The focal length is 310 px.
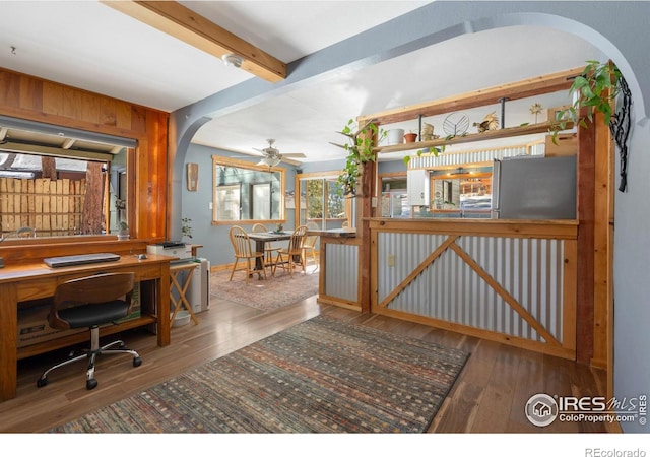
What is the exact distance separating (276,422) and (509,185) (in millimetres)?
2734

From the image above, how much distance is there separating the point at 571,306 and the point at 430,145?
188 centimetres

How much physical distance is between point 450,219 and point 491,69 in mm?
1354

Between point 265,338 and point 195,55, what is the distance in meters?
2.44

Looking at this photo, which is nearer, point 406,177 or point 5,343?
point 5,343

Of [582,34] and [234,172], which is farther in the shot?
[234,172]

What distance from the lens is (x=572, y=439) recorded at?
1.56 m

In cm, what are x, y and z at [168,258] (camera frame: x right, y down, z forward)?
(-143, 27, 280)

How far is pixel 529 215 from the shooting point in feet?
9.09

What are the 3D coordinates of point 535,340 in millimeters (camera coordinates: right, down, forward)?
(1807, 962, 2637)

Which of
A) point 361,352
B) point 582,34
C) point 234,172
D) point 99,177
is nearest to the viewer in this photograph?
point 582,34

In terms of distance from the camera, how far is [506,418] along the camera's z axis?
173 centimetres

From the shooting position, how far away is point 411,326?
10.4 ft

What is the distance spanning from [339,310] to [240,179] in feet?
14.0

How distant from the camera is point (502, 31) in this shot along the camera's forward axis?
2.14 metres

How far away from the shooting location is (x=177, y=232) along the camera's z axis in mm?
3615

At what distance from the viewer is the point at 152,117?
3459 millimetres

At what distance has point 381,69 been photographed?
2729 millimetres

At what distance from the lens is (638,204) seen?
1.33m

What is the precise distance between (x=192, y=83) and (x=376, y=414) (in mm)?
3047

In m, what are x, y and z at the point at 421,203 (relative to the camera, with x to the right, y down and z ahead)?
(2.08, -0.53, 6.60)

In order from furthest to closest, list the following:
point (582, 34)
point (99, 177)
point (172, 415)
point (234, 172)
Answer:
1. point (234, 172)
2. point (99, 177)
3. point (172, 415)
4. point (582, 34)

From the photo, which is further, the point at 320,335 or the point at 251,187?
the point at 251,187
